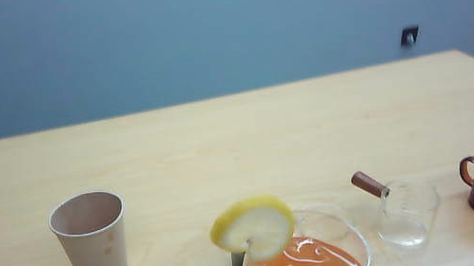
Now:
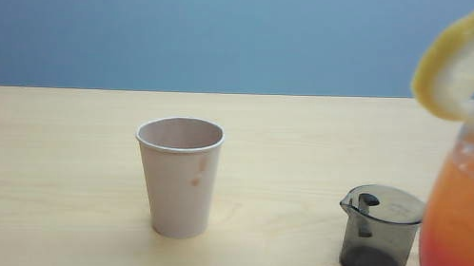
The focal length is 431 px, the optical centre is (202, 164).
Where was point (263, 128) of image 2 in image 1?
[163, 152]
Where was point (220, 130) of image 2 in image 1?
[119, 200]
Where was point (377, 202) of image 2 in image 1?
hidden
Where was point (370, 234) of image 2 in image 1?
hidden
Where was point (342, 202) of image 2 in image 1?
hidden
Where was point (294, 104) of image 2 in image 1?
[188, 116]
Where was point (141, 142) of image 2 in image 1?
[55, 232]
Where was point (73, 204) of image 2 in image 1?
out of view
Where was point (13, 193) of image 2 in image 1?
out of view
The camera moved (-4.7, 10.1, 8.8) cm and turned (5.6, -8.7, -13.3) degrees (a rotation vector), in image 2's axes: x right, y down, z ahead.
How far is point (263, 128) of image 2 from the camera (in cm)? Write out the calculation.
Match in image 1: (163, 152)
Lens distortion: small
Without the rotation = (163, 152) rotated by (-5.6, 8.7, 13.3) degrees = (227, 193)
Shift in y = 193 - 128 = 65 px
Pixels from centre = 193 - 164 = 29 px
Depth = (focal length * move down - pixels from centre * move ahead) / shift = (431 * 10.1 - 29 * 8.8) / 65 = (4353.1 - 255.2) / 65 = 4097.9 / 65 = 63.0 cm
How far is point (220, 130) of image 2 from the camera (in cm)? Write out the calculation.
Match in image 1: (119, 200)
Lens distortion: small
Without the rotation = (119, 200) rotated by (-5.6, 8.7, 13.3) degrees = (174, 229)
Shift in y = 229 - 130 = 99 px
Pixels from centre = 229 - 164 = 65 px
Depth = (focal length * move down - pixels from centre * move ahead) / shift = (431 * 10.1 - 65 * 8.8) / 99 = (4353.1 - 572) / 99 = 3781.1 / 99 = 38.2 cm
